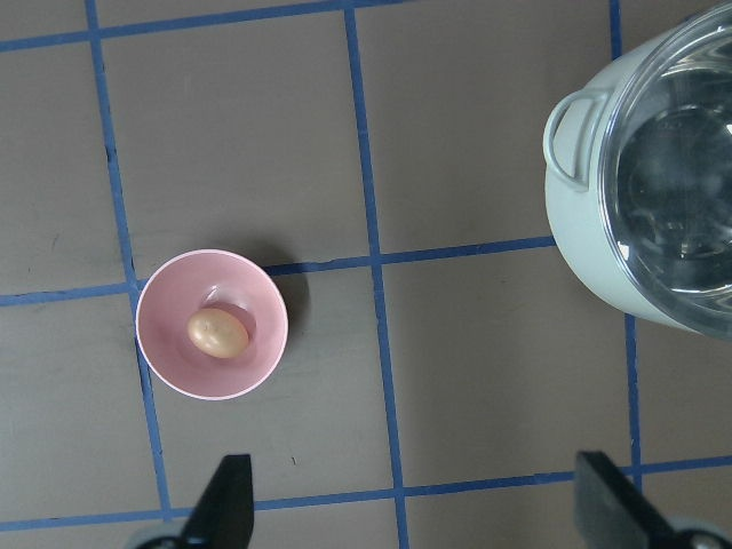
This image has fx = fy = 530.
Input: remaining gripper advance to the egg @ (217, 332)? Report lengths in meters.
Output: Approximately 0.328 meters.
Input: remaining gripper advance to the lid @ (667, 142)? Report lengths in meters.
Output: Approximately 0.310 meters.
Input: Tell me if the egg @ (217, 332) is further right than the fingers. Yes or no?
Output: No.
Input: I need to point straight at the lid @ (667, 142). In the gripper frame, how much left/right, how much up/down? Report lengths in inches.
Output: 9.6 inches right and 5.6 inches up.
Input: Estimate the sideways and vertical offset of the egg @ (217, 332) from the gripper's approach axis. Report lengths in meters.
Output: 0.153 meters left and 0.029 meters down.
